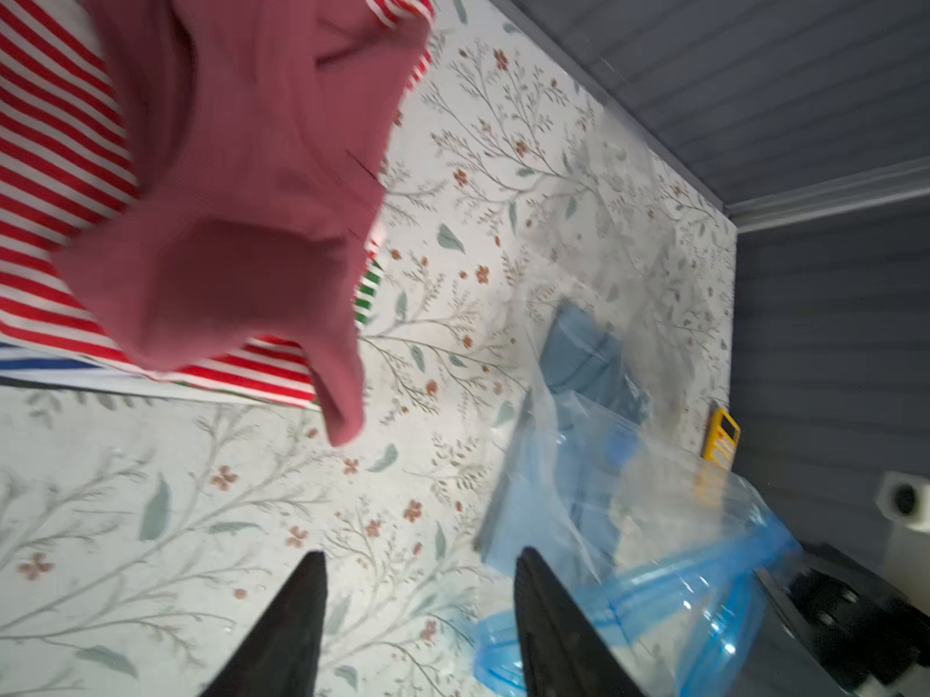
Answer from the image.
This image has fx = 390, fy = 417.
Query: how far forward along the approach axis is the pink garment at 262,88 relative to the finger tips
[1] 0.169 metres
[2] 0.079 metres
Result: 1
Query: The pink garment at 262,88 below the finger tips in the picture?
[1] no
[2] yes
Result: 1
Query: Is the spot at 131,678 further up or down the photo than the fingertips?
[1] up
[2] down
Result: 2
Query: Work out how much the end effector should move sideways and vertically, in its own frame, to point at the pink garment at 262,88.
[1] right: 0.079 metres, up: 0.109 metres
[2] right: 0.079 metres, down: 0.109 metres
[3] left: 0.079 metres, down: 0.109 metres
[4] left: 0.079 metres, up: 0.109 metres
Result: 4
